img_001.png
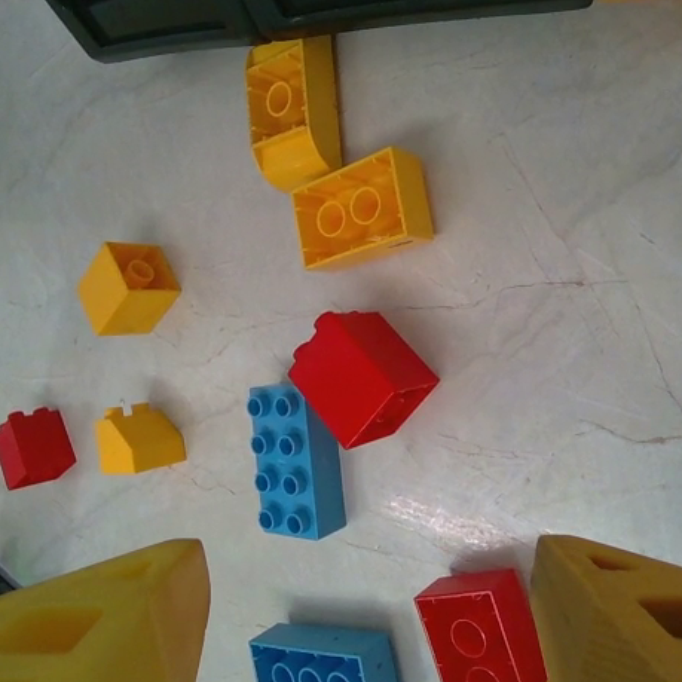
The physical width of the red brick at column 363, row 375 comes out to 49 mm.
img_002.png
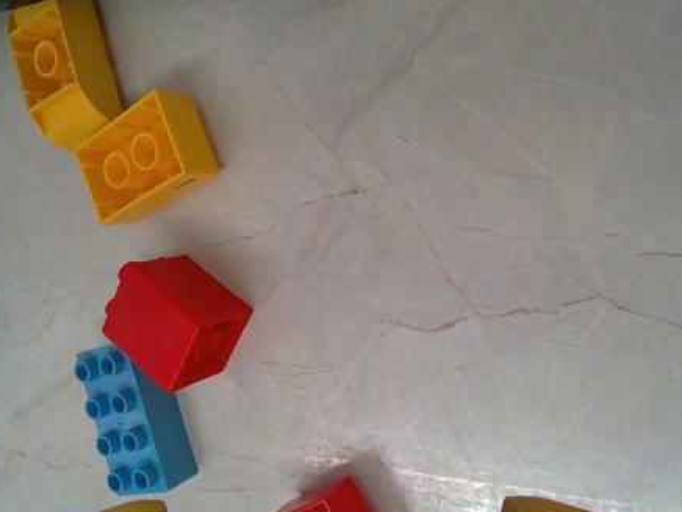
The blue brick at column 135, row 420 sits 249 mm from the camera.
